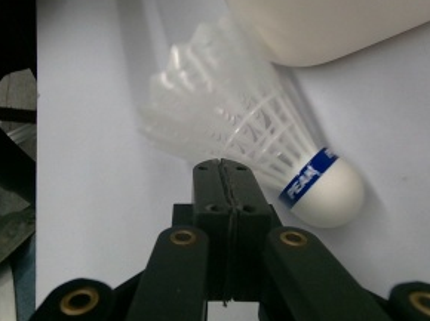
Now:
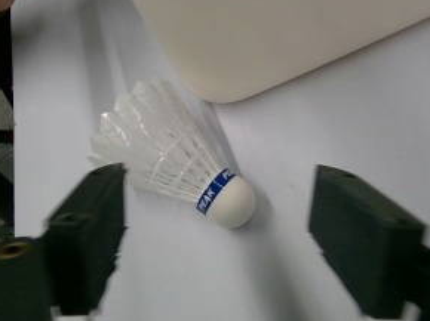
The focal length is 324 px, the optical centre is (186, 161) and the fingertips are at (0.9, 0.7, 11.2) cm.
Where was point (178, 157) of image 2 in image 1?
[258, 128]
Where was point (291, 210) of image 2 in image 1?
[407, 212]
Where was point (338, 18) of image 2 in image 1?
out of view
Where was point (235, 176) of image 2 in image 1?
[337, 159]
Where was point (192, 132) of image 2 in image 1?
[276, 96]
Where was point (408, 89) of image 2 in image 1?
out of view
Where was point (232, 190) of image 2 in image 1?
[336, 176]
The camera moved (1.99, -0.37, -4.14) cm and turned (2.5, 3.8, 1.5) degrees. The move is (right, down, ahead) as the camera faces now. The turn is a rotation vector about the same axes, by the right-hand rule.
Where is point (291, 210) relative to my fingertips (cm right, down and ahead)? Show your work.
Same point in image 1: (407, 212)
Lens distortion: small
With the camera's turn undone = (407, 212) rotated by (-2.5, -3.8, -1.5) degrees = (380, 219)
Shift in x = 380 - 291 = 89 px
Pixels from centre = 380 - 186 = 194 px
Depth = (focal length * move right - pixels from centre * move ahead) / shift = (324 * 1.99 - 194 * (-4.14)) / 89 = (644.76 - (-803.16)) / 89 = 1447.92 / 89 = 16.3 cm
Right of the camera = (x - centre x) * depth / focal length = (291 - 186) * 16.3 / 324 = 5.3 cm
Down from the camera = (y - centre y) * depth / focal length = (210 - 161) * 16.3 / 324 = 2.5 cm
From the fingertips = (right, down, depth) - fingertips = (5.3, 2.5, 16.3) - (0.9, 0.7, 11.2) = (4.4, 1.8, 5.1) cm
Would closing now pinch that exact spot? no
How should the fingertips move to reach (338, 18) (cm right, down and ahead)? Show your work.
Same point in image 1: out of view, so can't triangulate
Estimated depth ~ 15.4 cm
Right of the camera = (x - centre x) * depth / focal length = (338 - 186) * 15.4 / 324 = 7.2 cm
Down from the camera = (y - centre y) * depth / focal length = (18 - 161) * 15.4 / 324 = -6.8 cm
From the fingertips = (right, down, depth) - fingertips = (7.2, -6.8, 15.4) - (0.9, 0.7, 11.2) = (6.3, -7.5, 4.2) cm
Would closing now pinch that exact spot? no
